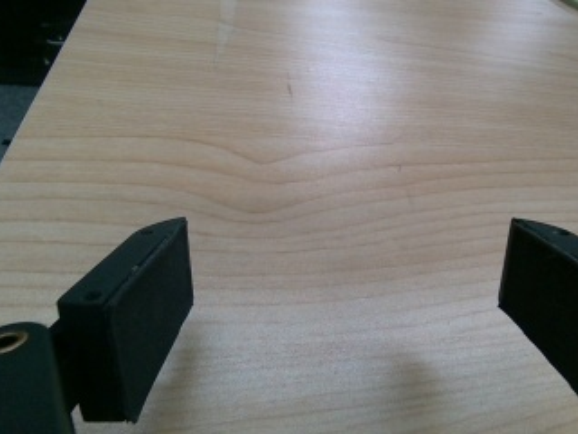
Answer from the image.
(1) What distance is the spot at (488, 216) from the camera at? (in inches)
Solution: 5.9
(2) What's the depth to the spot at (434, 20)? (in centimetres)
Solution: 24.9
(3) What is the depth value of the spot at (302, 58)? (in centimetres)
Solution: 20.5
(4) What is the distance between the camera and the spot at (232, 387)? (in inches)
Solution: 4.2
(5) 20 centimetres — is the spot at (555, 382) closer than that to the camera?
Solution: yes
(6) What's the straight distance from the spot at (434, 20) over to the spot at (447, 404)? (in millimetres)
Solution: 236
